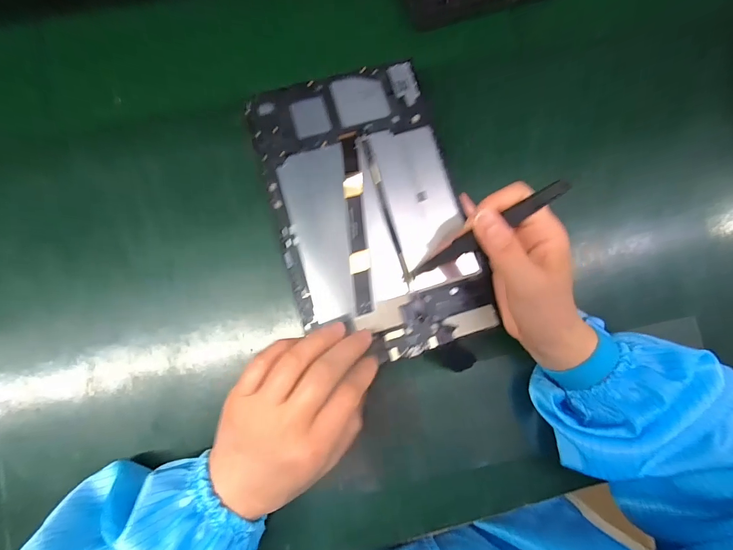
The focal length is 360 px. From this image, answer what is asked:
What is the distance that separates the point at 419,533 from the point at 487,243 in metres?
0.234

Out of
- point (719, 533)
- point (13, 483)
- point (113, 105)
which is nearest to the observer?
point (719, 533)

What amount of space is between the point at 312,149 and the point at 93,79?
217mm

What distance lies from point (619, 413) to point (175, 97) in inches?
17.41

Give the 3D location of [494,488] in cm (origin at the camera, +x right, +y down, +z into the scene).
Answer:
(10.8, 17.9, 30.4)

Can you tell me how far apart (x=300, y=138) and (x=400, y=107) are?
90mm

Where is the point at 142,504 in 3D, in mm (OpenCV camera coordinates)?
(-134, 137, 216)

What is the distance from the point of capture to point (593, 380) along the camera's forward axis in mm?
258

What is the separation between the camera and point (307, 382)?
222mm

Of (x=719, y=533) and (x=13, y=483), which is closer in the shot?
(x=719, y=533)

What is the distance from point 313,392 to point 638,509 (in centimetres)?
27.5

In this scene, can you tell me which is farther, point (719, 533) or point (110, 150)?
point (110, 150)

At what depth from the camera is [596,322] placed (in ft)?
0.923

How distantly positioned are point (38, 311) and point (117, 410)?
10.3cm

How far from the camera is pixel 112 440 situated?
0.932 ft

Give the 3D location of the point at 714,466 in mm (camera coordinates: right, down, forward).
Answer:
(228, 125, 238)

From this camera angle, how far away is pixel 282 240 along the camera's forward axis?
290mm

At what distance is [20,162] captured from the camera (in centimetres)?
30.4

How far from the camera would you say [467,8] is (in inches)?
13.48

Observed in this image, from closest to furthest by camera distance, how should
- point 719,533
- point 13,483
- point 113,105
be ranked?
point 719,533 → point 13,483 → point 113,105

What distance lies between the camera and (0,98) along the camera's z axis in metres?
0.311

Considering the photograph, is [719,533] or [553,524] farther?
[553,524]

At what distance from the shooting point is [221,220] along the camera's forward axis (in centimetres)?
31.1
